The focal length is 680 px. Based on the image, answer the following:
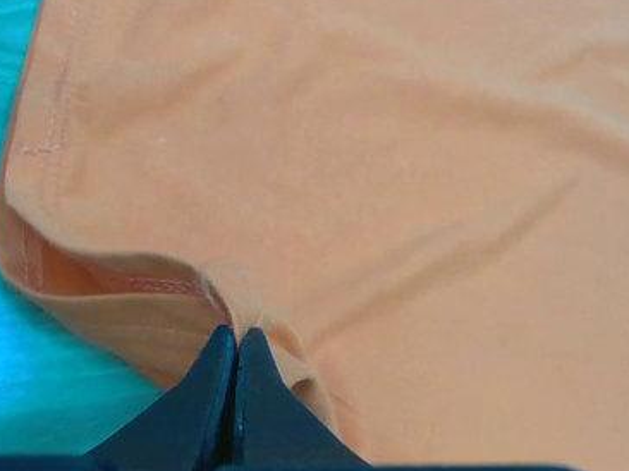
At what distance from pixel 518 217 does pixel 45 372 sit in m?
0.212

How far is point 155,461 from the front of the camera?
3.03 inches

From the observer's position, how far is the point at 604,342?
12.52 inches

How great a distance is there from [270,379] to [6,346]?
13.2 centimetres

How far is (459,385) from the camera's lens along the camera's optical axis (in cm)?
27.7

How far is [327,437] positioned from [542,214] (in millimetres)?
256

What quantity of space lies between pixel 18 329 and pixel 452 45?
228 mm

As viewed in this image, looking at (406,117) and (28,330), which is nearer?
(28,330)

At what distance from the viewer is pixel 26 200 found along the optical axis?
21.3 cm

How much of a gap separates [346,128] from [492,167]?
0.075 metres

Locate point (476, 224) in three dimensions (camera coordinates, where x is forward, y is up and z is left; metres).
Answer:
(0.301, 0.005, -0.071)

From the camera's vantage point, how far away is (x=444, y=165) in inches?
11.86

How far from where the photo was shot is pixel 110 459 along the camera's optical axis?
0.252ft

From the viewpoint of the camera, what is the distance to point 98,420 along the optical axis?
214mm

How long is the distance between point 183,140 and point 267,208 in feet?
0.134

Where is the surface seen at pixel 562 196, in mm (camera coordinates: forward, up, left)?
(328, 18, -117)

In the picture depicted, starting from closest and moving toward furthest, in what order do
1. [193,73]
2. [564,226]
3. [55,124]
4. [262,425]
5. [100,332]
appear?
[262,425] → [100,332] → [55,124] → [193,73] → [564,226]

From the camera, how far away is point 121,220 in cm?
23.0

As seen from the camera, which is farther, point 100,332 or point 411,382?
point 411,382

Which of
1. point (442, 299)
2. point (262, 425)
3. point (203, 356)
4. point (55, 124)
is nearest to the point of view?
point (262, 425)

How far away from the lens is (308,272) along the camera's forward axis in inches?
10.23

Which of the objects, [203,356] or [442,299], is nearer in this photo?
[203,356]

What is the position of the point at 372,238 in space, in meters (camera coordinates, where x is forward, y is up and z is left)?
(0.276, -0.001, -0.023)
